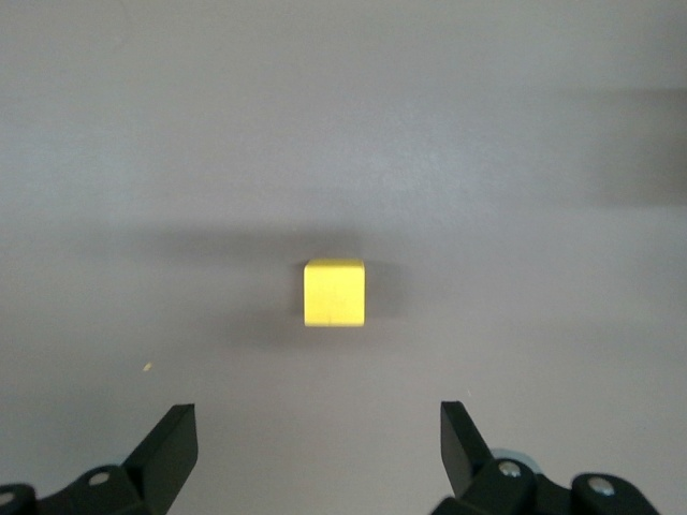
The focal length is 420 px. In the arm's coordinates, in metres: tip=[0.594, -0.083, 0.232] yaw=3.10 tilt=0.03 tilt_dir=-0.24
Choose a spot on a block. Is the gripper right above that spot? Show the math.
Block: at (334, 292)
Spot straight below the gripper: (337, 308)
Gap right in the picture: about -0.002 m
Gap up in the picture: about 0.013 m
Picture right, in the arm's axes = (cos(yaw), sin(yaw)) = (cos(3.10), sin(3.10)) = (-0.999, 0.042)
Picture up, in the arm's axes = (-sin(yaw), cos(yaw)) = (-0.042, -0.999)
Move = gap right * picture right + gap up * picture up = -0.002 * (-0.999, 0.042) + 0.013 * (-0.042, -0.999) = (0.001, -0.013) m
New position = tip + move = (0.594, -0.083) + (0.001, -0.013) = (0.595, -0.096) m
Length of the move = sqrt(0.001^2 + (-0.013)^2) = 0.013 m
Lined up (within 0.02 m)? 0.013 < 0.02, so yes
